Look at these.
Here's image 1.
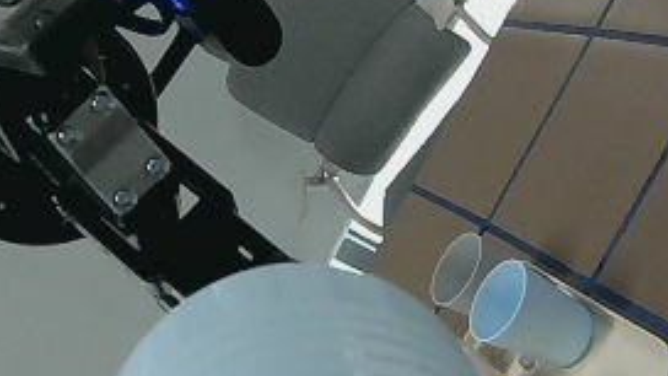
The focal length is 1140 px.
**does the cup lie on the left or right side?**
right

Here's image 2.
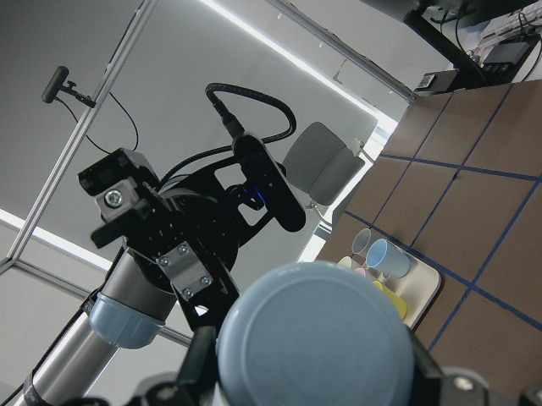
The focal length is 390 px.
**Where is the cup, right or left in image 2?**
right

